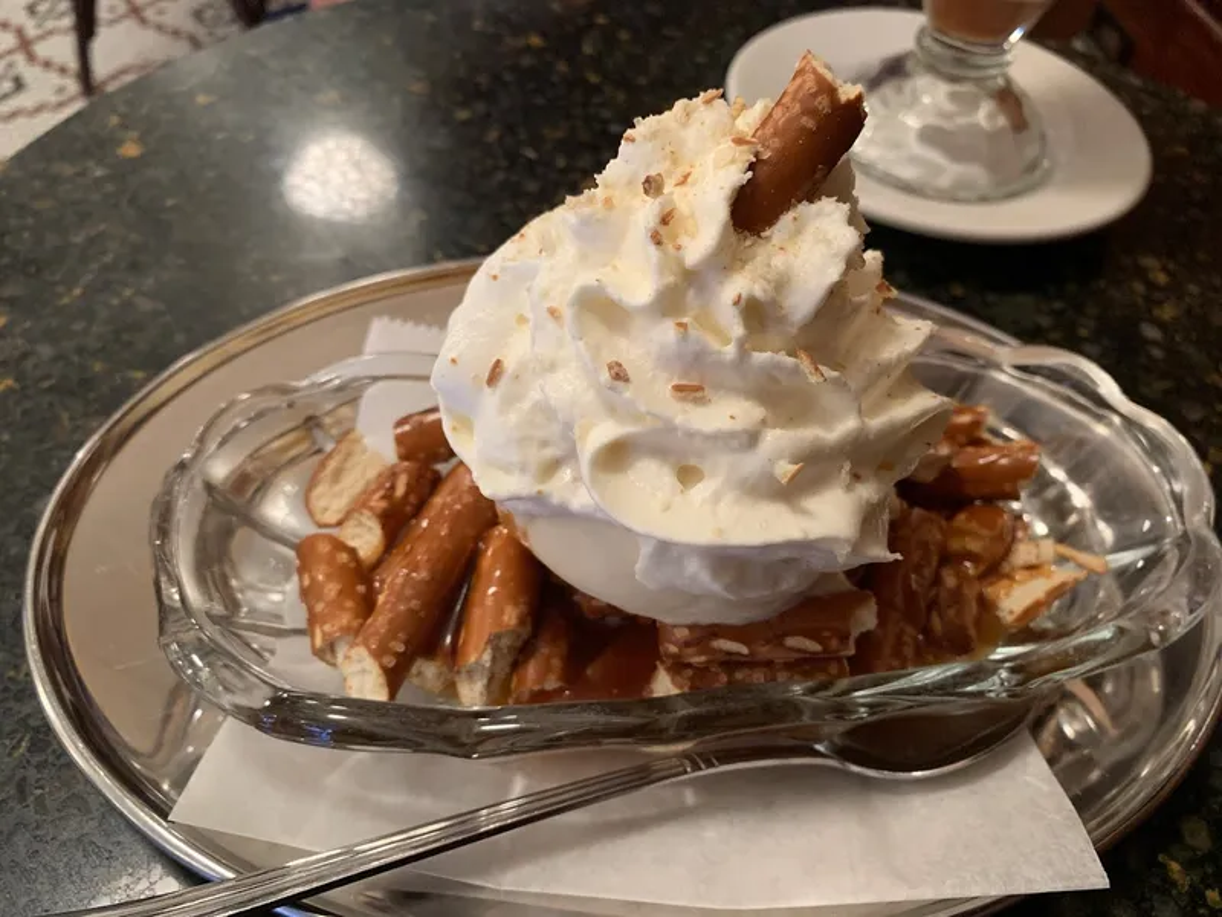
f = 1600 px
How long is it, the pretzel stick at [419, 587] (inches)? A rough figure will do. Leave out the unit.
=> 2
Need depth of the pretzel stick at [419, 587] from the camera. Give it in inches. A rough figure will do. Leave out the unit.
=> 13
How long is the white saucer at [1053, 89], measured along its longest visible side (inches)? A rough figure will do. Leave out the unit.
=> 5
Measure the straight-line distance from the white saucer at [1053, 89] to the pretzel stick at [419, 587]. Give it in inches. A rough figure will do. Leave out the unit.
=> 13
